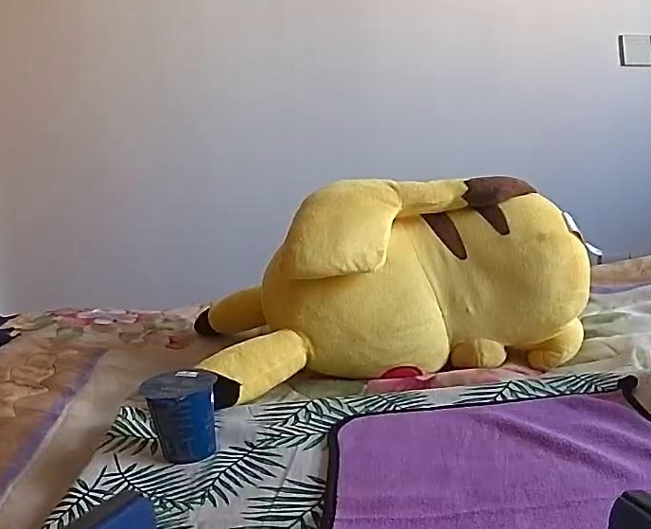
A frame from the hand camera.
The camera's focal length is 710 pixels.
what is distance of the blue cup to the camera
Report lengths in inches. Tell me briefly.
About 22.1 inches from the camera.
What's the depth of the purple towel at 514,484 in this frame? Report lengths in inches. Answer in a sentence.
It's about 18.7 inches away.
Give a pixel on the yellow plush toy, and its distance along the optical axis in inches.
429,275, 30.2 inches
